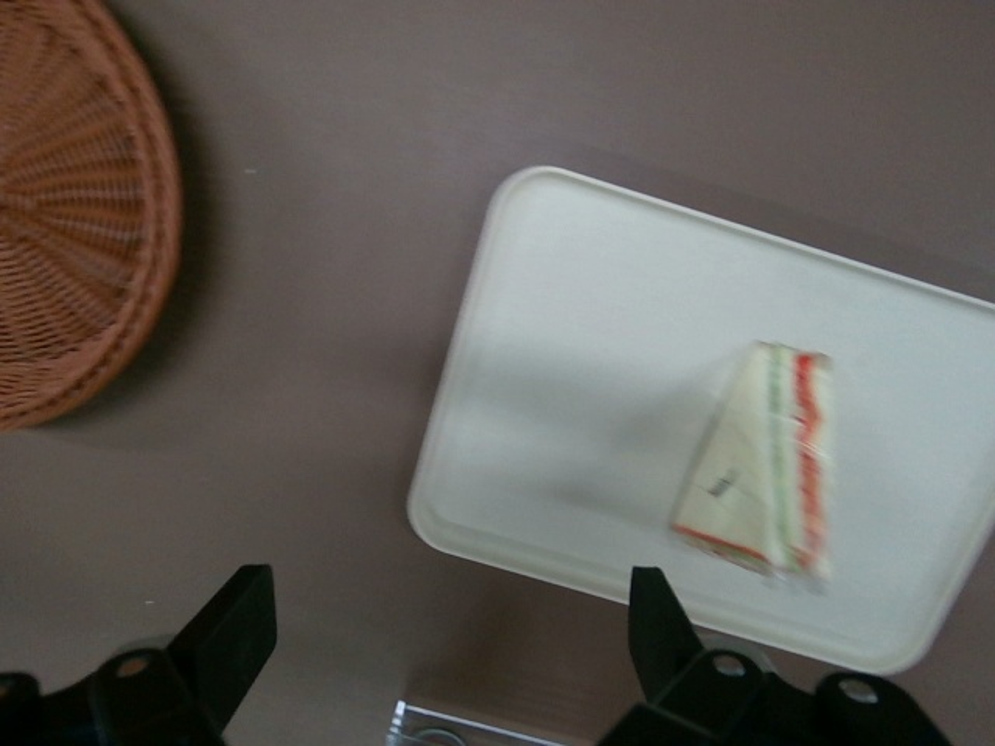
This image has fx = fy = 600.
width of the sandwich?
89 mm.

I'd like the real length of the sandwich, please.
157 mm.

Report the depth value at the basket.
383 mm.

